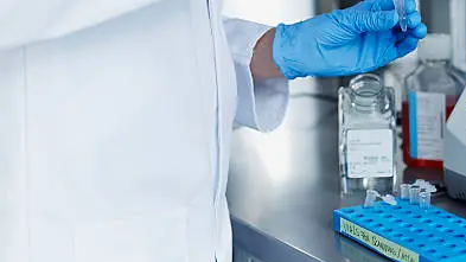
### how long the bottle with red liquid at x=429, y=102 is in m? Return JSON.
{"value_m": 0.16}

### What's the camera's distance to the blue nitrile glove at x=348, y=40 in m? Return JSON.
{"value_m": 1.68}

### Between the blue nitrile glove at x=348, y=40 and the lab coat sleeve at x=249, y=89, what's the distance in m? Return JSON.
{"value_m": 0.12}

